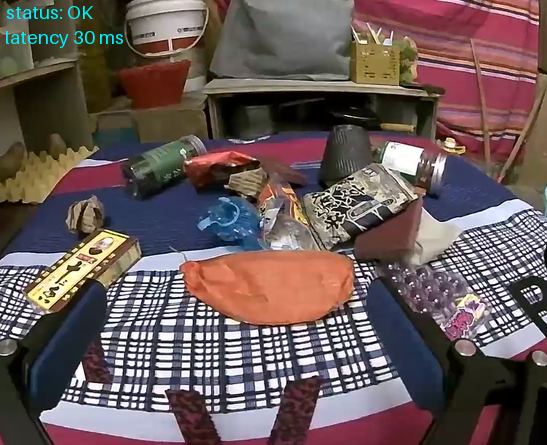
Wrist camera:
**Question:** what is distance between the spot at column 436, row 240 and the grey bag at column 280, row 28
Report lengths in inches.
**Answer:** about 33.4 inches

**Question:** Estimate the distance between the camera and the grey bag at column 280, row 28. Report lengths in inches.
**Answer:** about 33.5 inches

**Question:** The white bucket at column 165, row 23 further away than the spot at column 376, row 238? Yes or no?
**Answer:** yes

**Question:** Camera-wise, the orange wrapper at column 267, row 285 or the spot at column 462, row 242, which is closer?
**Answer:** the orange wrapper at column 267, row 285

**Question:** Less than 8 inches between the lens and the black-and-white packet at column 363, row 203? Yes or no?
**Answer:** no

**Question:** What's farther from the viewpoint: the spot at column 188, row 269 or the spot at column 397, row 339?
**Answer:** the spot at column 188, row 269

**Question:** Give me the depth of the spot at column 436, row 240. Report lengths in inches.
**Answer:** about 11.1 inches

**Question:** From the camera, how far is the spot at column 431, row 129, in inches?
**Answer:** about 36.9 inches

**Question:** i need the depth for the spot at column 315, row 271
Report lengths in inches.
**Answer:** about 10.1 inches

